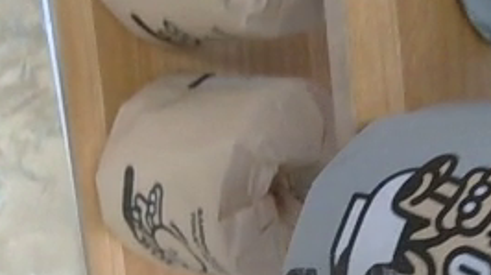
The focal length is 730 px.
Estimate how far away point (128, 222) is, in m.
0.379
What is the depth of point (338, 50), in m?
0.215
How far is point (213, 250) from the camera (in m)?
0.333
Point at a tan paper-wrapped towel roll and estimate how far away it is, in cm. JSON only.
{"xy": [213, 161], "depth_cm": 33.4}
